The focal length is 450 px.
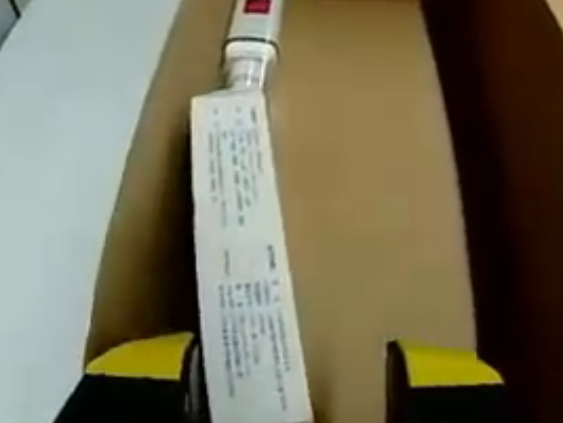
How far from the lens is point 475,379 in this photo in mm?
89

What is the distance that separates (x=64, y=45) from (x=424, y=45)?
0.792ft

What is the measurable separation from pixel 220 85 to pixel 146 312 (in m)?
0.126

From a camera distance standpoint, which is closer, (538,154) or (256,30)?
(538,154)

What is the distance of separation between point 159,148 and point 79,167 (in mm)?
100

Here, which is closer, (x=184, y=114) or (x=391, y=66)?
(x=184, y=114)

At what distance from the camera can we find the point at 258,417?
10.9 centimetres

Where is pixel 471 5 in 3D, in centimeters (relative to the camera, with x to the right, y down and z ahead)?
(11.1, -11.7, 22.3)

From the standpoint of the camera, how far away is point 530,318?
0.162 meters

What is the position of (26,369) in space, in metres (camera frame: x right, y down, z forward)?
(-0.114, 0.077, 0.172)

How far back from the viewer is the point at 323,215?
206 mm

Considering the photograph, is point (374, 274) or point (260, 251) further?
point (374, 274)

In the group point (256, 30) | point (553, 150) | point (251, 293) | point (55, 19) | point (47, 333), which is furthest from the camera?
point (55, 19)

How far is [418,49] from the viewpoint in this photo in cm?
25.6

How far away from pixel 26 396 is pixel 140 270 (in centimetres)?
10.3

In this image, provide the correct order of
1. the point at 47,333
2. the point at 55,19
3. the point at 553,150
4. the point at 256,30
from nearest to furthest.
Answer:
the point at 553,150 → the point at 47,333 → the point at 256,30 → the point at 55,19

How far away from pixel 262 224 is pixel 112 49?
0.195 m

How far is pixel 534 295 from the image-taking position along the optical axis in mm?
161

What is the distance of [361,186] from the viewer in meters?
0.212

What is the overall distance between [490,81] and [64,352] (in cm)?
24.4

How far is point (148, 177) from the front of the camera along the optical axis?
0.456 ft

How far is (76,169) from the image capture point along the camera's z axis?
0.724ft

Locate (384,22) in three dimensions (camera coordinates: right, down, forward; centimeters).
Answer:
(6.8, -12.1, 26.5)
